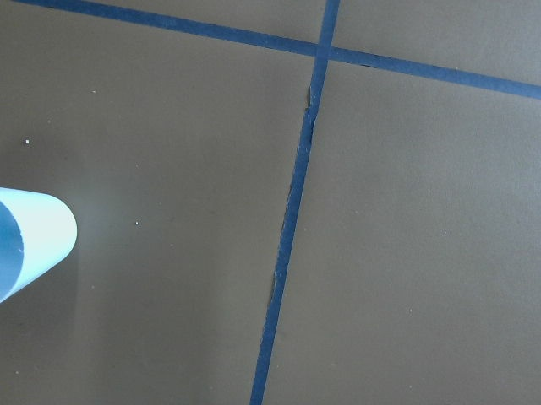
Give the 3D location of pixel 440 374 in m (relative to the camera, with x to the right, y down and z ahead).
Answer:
(0.139, 0.142, 0.320)

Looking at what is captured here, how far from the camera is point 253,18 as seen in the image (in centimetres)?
29.9

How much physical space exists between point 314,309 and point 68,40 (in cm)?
28.6

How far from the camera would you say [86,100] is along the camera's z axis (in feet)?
0.996

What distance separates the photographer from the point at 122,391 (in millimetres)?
320

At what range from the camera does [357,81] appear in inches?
11.93

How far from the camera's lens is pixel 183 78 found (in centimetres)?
30.3

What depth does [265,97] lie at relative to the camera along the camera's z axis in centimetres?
30.4

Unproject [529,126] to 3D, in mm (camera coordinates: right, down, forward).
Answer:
(202, -59, 306)

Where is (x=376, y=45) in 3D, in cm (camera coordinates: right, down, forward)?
(8.1, -12.1, 30.1)

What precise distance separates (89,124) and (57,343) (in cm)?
18.0

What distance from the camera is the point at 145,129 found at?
1.002 ft

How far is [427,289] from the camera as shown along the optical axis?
31.5 cm

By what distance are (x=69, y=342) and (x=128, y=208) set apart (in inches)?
4.74

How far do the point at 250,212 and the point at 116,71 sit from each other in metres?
0.151

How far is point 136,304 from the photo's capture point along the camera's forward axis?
315 millimetres

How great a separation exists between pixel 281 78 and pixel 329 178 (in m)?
0.087

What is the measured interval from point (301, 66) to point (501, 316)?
10.15 inches
